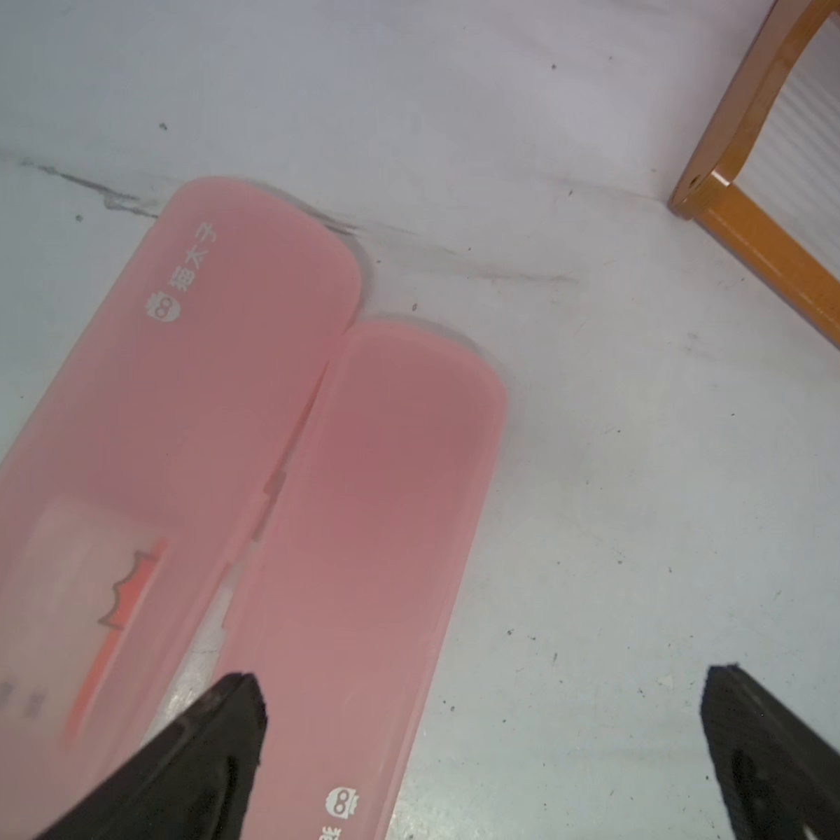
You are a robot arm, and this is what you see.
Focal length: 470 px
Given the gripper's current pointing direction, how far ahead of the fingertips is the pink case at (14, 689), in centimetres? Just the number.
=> 3.4
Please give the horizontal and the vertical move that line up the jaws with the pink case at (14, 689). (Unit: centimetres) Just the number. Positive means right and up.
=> (-14.2, -4.9)
